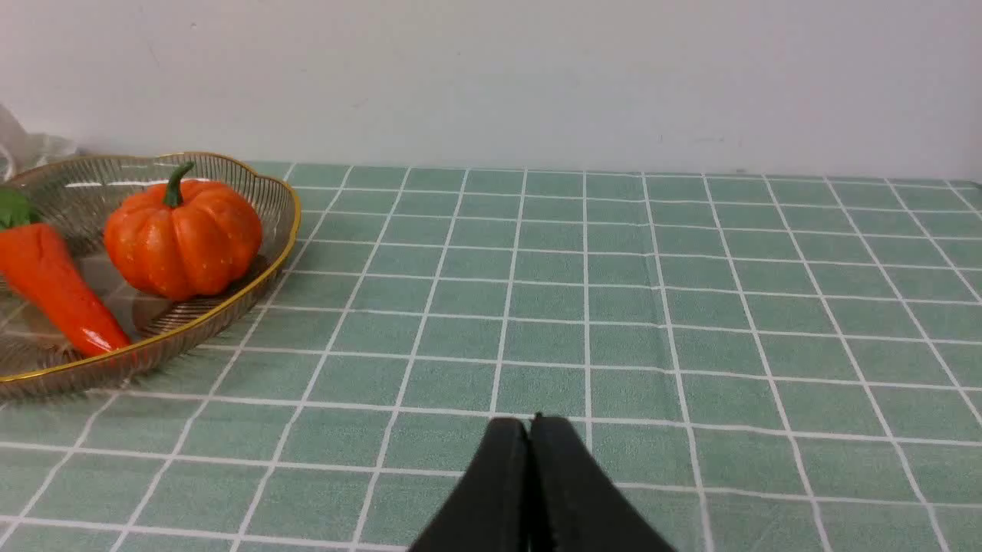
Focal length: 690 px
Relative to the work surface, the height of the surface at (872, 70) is 8.7 cm.
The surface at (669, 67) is 8.7 cm above the work surface.
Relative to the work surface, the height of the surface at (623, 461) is 0.0 cm.
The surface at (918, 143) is 3.0 cm above the work surface.
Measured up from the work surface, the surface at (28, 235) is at 3.7 cm.
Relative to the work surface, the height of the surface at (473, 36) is 10.8 cm.
